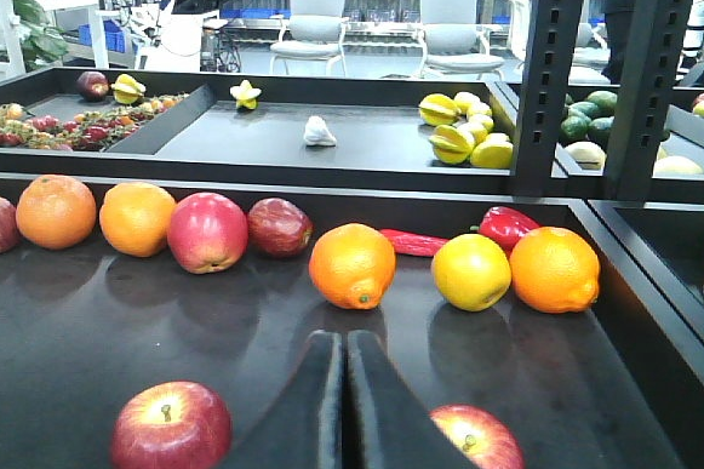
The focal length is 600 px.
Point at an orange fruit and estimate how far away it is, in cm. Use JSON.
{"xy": [352, 267], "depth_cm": 59.1}
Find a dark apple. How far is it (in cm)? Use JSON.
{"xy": [171, 436], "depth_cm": 38.2}
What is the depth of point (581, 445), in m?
0.48
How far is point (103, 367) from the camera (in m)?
0.55
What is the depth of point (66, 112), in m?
1.40
